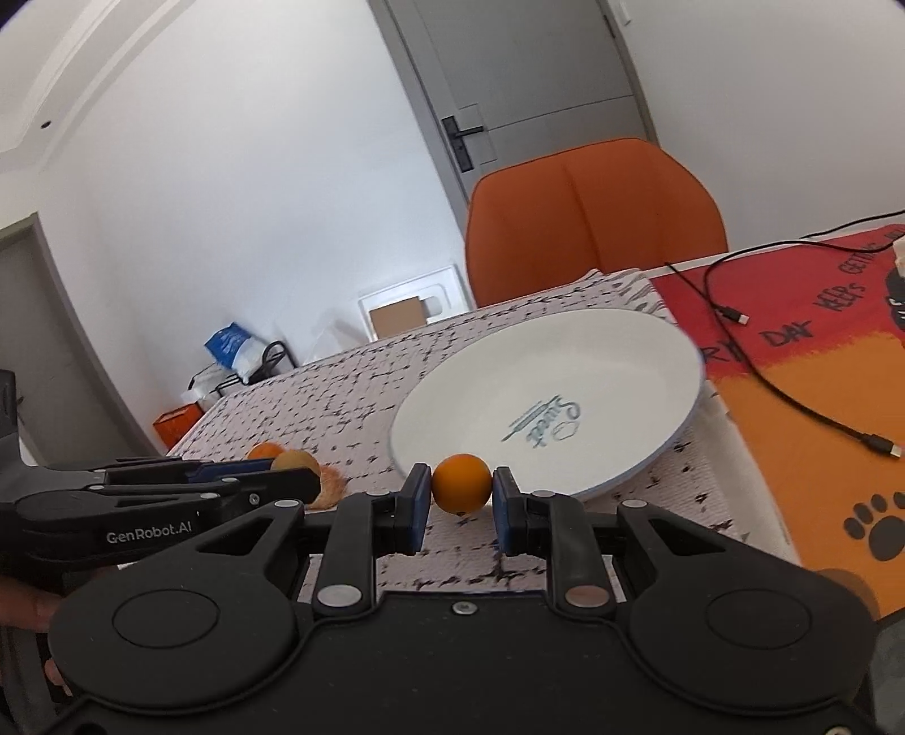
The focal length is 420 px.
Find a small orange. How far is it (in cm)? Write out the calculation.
Pixel: (463, 483)
Edge pixels: (462, 454), (462, 514)
Apparent size = 514 - 454 = 60 px
Physical size ≈ 2.0 cm
Depth = focal length × physical size / apparent size = 420 × 2.0 / 60 = 14.0 cm
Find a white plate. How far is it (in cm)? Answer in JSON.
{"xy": [570, 399], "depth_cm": 29.3}
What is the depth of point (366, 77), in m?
1.36
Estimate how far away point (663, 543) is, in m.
0.07
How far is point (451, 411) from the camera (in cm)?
31.3
